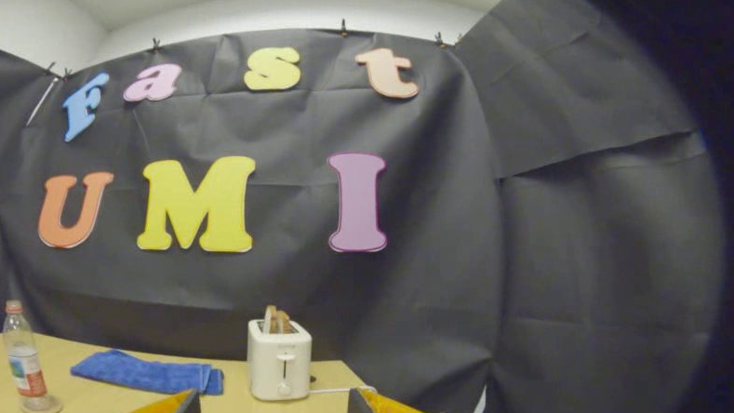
1. Estimate the distance between the camera and pixel (407, 256).
~33.1 in.
2. Depth of pixel (271, 33) from the viewer?
~41.8 in.
3. If I'm looking through this camera, how far away is pixel (340, 48)?
~42.3 in.
